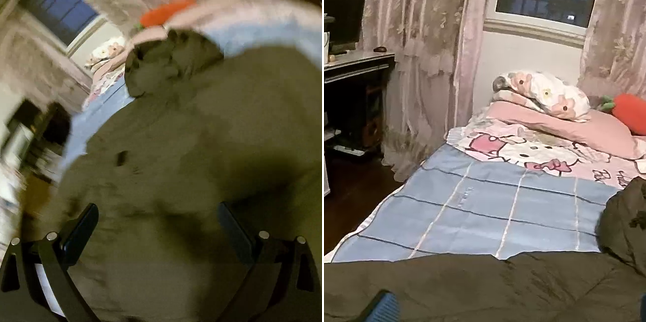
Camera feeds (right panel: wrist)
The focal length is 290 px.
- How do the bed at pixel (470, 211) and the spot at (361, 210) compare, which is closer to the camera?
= bed at pixel (470, 211)
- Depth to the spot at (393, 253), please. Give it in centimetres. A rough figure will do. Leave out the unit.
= 52
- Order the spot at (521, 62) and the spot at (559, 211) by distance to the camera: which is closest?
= spot at (559, 211)
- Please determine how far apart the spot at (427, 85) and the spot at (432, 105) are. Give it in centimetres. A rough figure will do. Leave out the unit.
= 12
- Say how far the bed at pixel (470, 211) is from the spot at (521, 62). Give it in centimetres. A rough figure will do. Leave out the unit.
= 111
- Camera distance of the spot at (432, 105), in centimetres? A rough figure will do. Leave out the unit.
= 164
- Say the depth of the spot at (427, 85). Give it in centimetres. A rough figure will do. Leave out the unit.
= 158
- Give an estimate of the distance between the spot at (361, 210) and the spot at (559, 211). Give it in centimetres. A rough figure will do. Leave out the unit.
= 113
